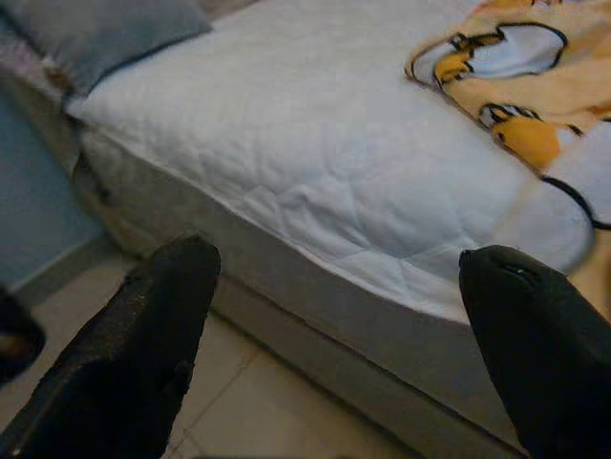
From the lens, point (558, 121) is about 39.0 cm away.
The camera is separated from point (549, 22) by 47.8 cm.
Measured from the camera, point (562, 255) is 30.6 cm away.
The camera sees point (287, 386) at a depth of 87.9 cm.
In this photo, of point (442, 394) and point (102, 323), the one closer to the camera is point (102, 323).
